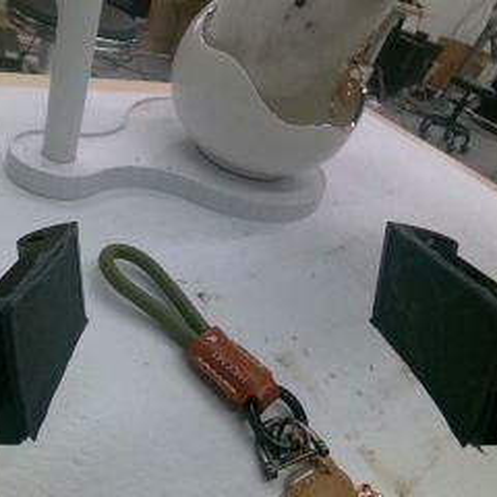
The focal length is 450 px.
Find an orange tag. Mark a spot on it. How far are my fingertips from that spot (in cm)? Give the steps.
Where the fingertips would meet: at (231, 273), depth ≈ 11.2 cm
Orange tag: at (241, 377), depth ≈ 17.9 cm
Ahead = object depth - fingertip depth = 17.9 - 11.2 = 6.7 cm
Right of the fingertips ≈ 1.0 cm
Down from the fingertips ≈ 4.6 cm
Straight-line distance = √(ahead² + right² + down²) = √(6.7² + 1.0² + 4.6²) = 8.2 cm
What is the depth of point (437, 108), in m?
3.64
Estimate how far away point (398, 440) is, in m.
0.20
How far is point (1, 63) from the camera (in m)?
1.93
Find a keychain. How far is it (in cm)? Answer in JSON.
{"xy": [288, 442], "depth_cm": 17.0}
